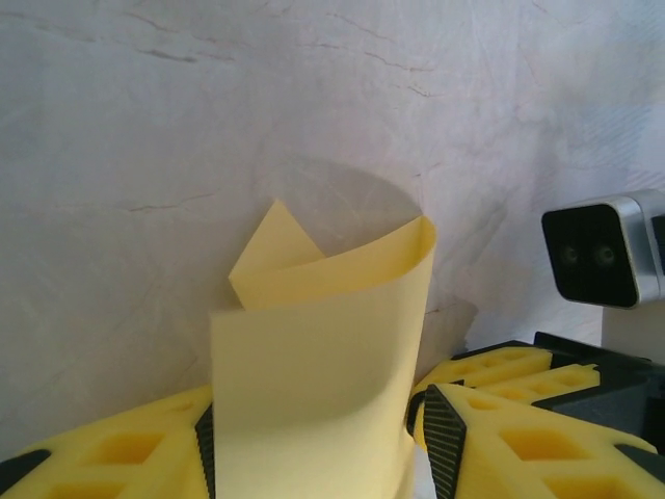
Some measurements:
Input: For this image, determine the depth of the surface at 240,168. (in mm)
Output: 87 mm
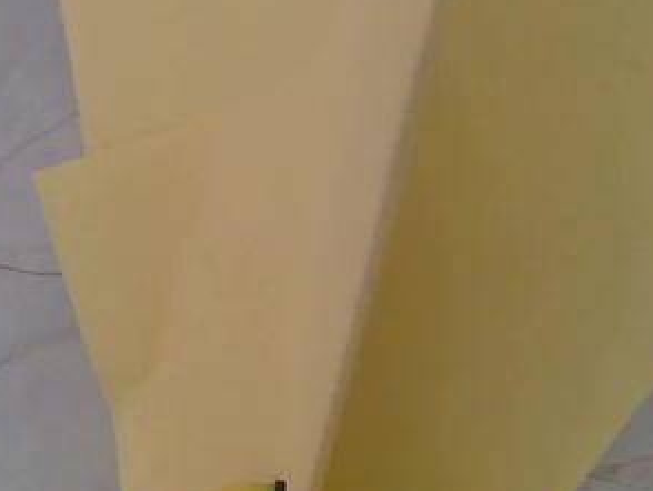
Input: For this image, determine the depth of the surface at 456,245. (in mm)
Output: 100 mm
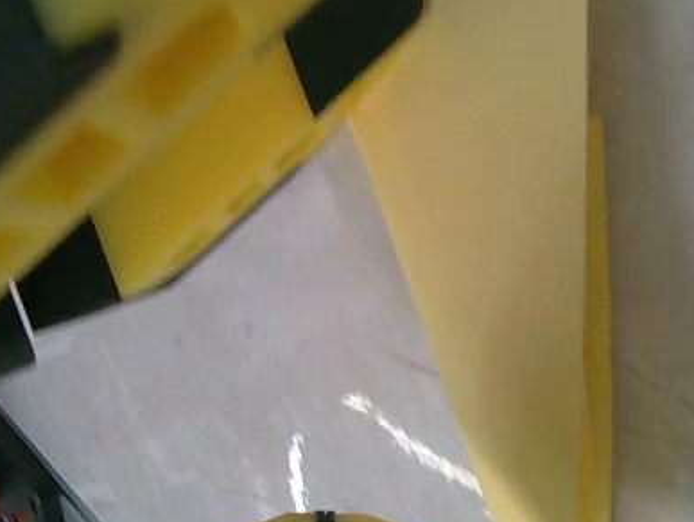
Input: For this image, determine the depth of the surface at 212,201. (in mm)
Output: 103 mm
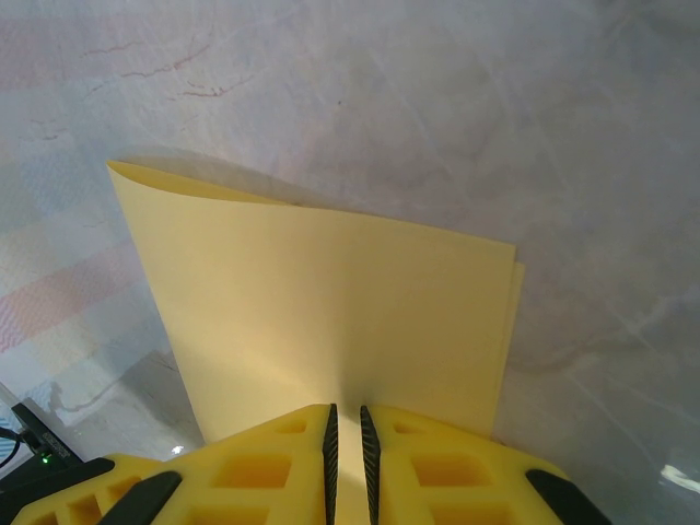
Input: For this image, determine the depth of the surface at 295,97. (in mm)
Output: 64 mm
